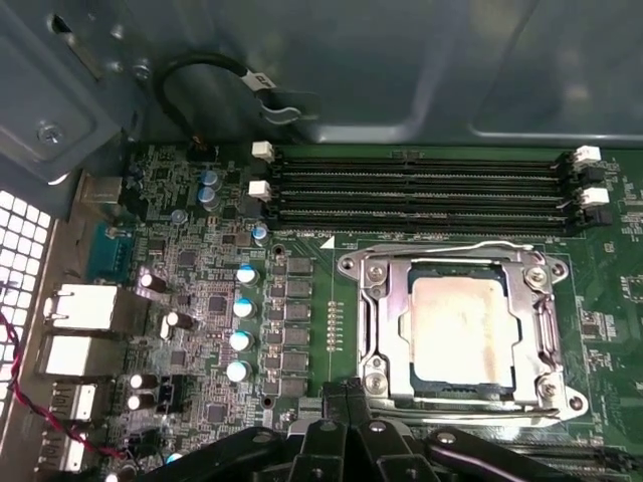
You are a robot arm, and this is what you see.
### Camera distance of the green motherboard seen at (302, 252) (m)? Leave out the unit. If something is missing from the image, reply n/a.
0.185

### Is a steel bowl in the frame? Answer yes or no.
No.

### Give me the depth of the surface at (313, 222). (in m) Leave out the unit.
0.187

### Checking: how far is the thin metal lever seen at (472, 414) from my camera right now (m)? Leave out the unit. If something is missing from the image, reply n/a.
0.159

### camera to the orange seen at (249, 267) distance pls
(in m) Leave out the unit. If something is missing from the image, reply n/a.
n/a

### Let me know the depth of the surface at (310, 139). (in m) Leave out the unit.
0.202

